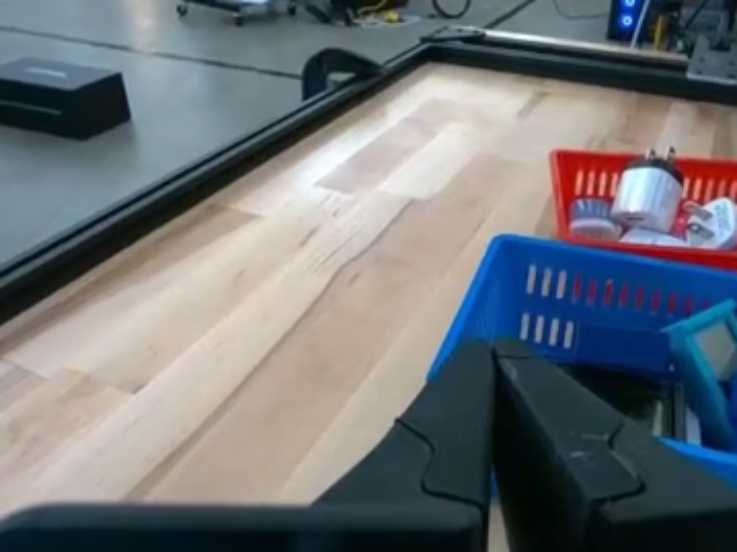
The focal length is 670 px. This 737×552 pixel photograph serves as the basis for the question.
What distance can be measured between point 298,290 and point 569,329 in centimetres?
14.9

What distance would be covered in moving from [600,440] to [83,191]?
2.436m

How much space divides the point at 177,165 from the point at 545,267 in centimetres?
232.8

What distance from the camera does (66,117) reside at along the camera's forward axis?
2.689 metres

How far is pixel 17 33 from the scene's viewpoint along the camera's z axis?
393.2 cm

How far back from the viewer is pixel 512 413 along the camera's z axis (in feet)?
0.278

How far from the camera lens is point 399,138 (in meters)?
0.557

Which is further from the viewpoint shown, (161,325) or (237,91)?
(237,91)

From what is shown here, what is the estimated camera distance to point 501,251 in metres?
0.299

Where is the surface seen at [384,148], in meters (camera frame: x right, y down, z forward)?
(0.014, -0.103, 0.536)

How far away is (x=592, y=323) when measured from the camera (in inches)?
11.84

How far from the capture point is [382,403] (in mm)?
299

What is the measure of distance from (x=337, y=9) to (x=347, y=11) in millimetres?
62

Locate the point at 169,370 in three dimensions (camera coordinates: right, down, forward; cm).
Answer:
(-9.2, 4.4, 32.2)

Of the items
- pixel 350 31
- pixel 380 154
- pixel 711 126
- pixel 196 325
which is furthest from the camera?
pixel 350 31

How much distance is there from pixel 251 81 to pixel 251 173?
2.937 meters

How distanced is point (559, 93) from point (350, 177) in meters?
0.285

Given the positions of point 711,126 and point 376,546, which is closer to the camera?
point 376,546

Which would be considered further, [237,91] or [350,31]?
[350,31]

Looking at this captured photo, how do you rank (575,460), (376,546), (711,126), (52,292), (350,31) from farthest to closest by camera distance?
(350,31), (711,126), (52,292), (575,460), (376,546)

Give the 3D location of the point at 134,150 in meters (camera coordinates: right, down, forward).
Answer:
(-0.880, -0.477, 2.583)

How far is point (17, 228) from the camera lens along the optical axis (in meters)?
2.091

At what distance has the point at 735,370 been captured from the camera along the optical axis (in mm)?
259
